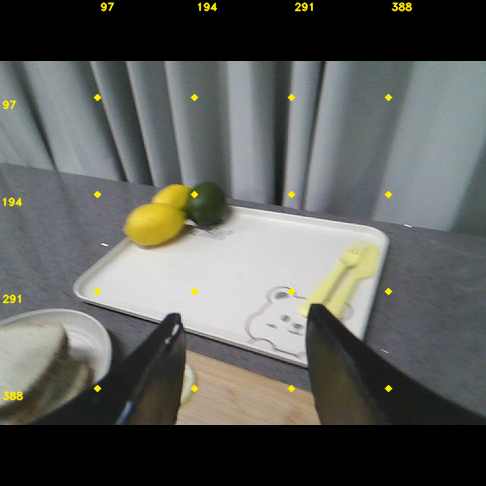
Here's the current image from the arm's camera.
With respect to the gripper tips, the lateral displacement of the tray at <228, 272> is 2 centimeters to the left.
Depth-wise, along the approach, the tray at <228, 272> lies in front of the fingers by 37 centimeters.
